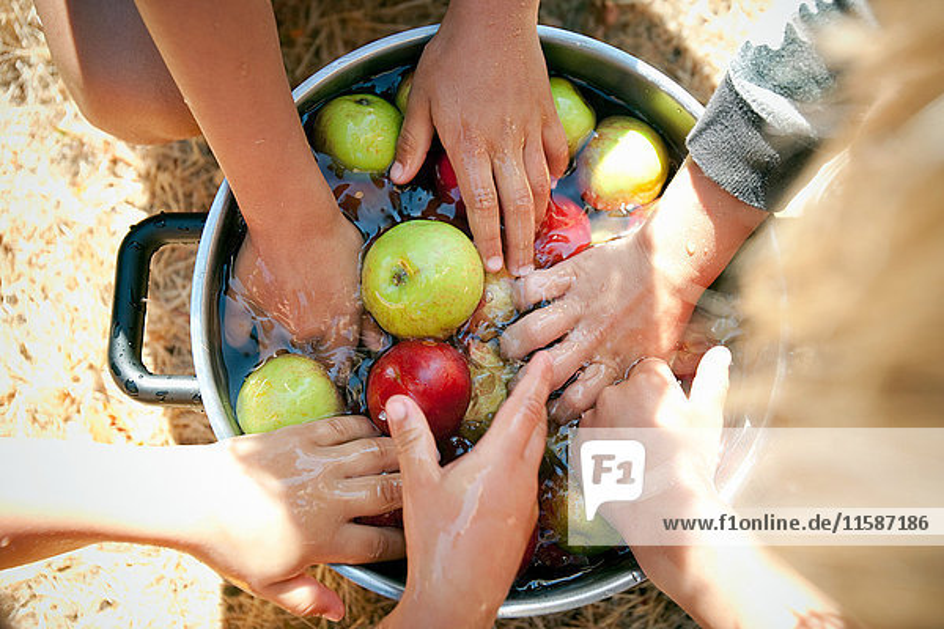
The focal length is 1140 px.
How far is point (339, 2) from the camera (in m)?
0.88
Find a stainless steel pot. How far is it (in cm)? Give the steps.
Position in the image: (227, 239)
Opposite edges: (142, 400), (661, 74)
Size in the image = √((661 − 142)² + (400 − 74)²) = 613 px
True size ≈ 36.3 cm
Depth = focal length × true size ÷ size in the image = 1140 × 36.3 ÷ 613 = 67.5 cm
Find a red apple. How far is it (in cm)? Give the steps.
Position in the image: (422, 384)
Opposite edges: (370, 373), (471, 393)
Size in the image = √((471 − 370)² + (393 − 373)²) = 103 px
True size ≈ 6.1 cm
Depth = focal length × true size ÷ size in the image = 1140 × 6.1 ÷ 103 = 67.5 cm
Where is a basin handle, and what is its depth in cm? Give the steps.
Position in the image: (137, 308)
Opposite edges: (142, 401), (153, 216)
Size in the image = √((153 − 142)² + (401 − 216)²) = 185 px
True size ≈ 10.8 cm
Depth = focal length × true size ÷ size in the image = 1140 × 10.8 ÷ 185 = 66.6 cm
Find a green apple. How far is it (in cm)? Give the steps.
Position in the image: (422, 279)
Opposite edges: (364, 301), (480, 258)
Size in the image = √((480 − 364)² + (301 − 258)²) = 124 px
True size ≈ 7.4 cm
Depth = focal length × true size ÷ size in the image = 1140 × 7.4 ÷ 124 = 68.0 cm
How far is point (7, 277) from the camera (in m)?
0.87
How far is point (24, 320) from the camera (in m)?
0.86
